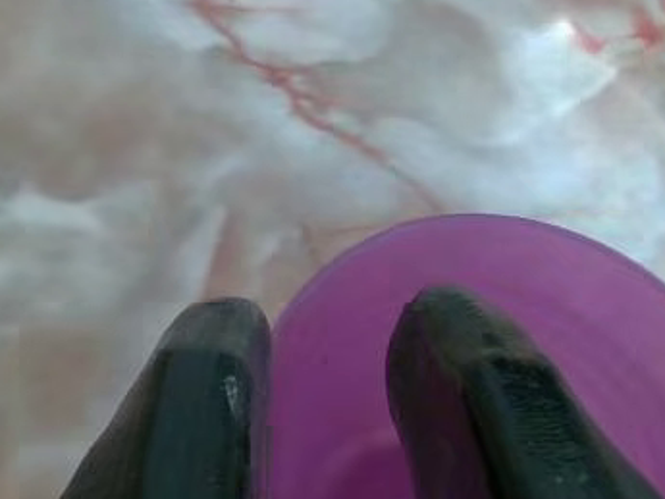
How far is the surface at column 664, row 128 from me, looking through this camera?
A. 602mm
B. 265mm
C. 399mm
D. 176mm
B
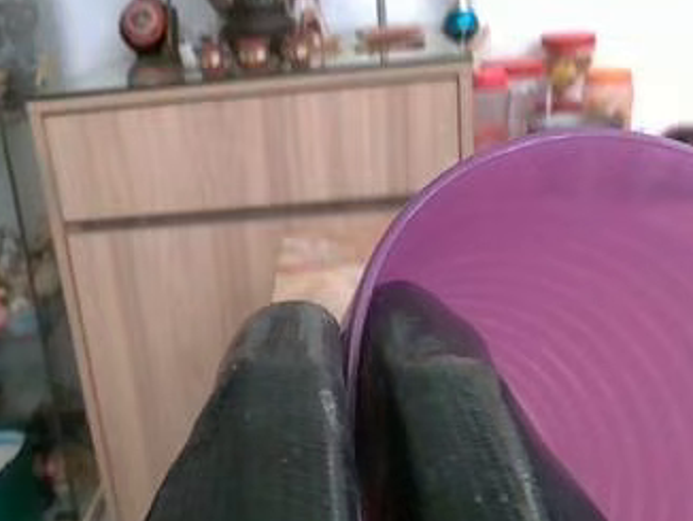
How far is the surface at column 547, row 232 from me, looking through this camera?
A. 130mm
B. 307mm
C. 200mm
A
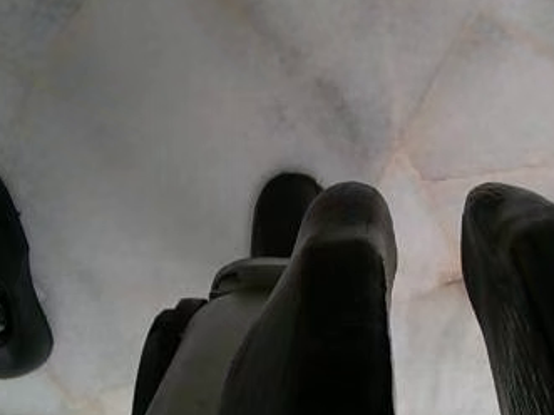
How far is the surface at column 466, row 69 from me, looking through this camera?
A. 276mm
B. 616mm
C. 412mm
B
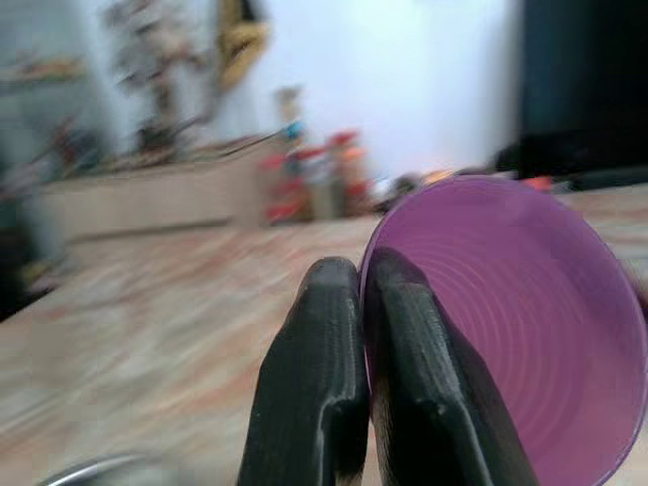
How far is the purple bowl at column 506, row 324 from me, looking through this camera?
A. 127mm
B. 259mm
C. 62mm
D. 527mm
A
